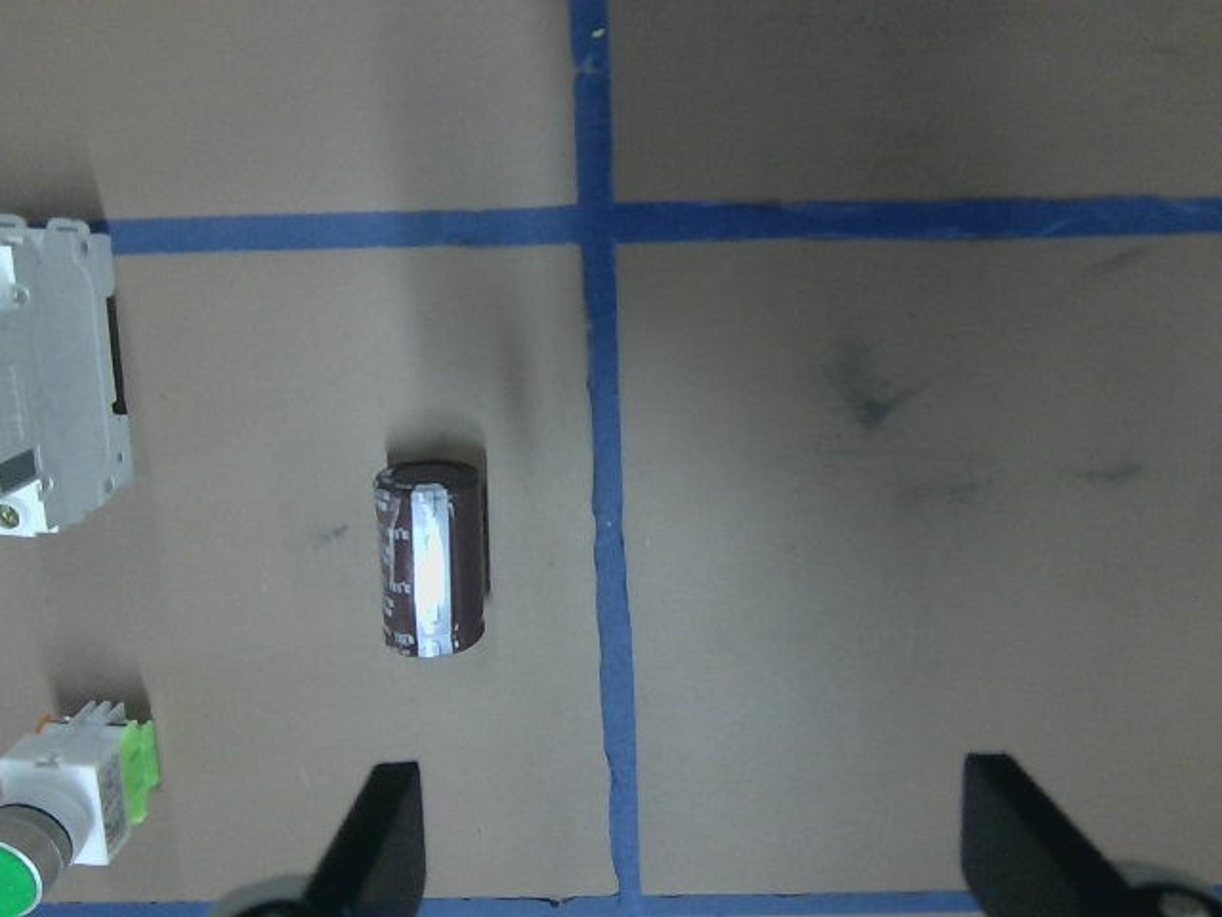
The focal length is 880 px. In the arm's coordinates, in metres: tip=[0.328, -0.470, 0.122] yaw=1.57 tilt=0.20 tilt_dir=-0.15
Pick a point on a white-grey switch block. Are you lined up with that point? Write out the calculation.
White-grey switch block: at (50, 375)
Spot straight below the gripper: (667, 542)
Error right in the image ≈ -0.158 m
Error up in the image ≈ 0.059 m
Image right, in the arm's axes = (cos(yaw), sin(yaw)) = (cos(1.57), sin(1.57)) = (0.001, 1.000)
Image up, in the arm's axes = (-sin(yaw), cos(yaw)) = (-1.000, 0.001)
Move = error right × image right + error up × image up = -0.158 × (0.001, 1.000) + 0.059 × (-1.000, 0.001) = (-0.059, -0.158) m
Target = tip + move = (0.328, -0.470) + (-0.059, -0.158) = (0.269, -0.628) m
Length of the move = √((-0.059)² + (-0.158)²) = 0.169 m
Lined up (within 0.02 m)? 0.169 ≥ 0.02, so no
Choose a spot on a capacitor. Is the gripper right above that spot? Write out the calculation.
Capacitor: at (432, 556)
Spot straight below the gripper: (667, 542)
Error right in the image ≈ -0.065 m
Error up in the image ≈ 0.007 m
Image right, in the arm's axes = (cos(yaw), sin(yaw)) = (cos(1.57), sin(1.57)) = (0.001, 1.000)
Image up, in the arm's axes = (-sin(yaw), cos(yaw)) = (-1.000, 0.001)
Move = error right × image right + error up × image up = -0.065 × (0.001, 1.000) + 0.007 × (-1.000, 0.001) = (-0.007, -0.065) m
Target = tip + move = (0.328, -0.470) + (-0.007, -0.065) = (0.321, -0.535) m
Length of the move = √((-0.007)² + (-0.065)²) = 0.065 m
Lined up (within 0.02 m)? 0.065 ≥ 0.02, so no
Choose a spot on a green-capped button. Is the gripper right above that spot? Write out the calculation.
Green-capped button: at (67, 812)
Spot straight below the gripper: (667, 542)
Error right in the image ≈ -0.176 m
Error up in the image ≈ -0.070 m
Image right, in the arm's axes = (cos(yaw), sin(yaw)) = (cos(1.57), sin(1.57)) = (0.001, 1.000)
Image up, in the arm's axes = (-sin(yaw), cos(yaw)) = (-1.000, 0.001)
Move = error right × image right + error up × image up = -0.176 × (0.001, 1.000) + (-0.070) × (-1.000, 0.001) = (0.070, -0.176) m
Target = tip + move = (0.328, -0.470) + (0.070, -0.176) = (0.398, -0.646) m
Length of the move = √(0.070² + (-0.176)²) = 0.189 m
Lined up (within 0.02 m)? 0.189 ≥ 0.02, so no
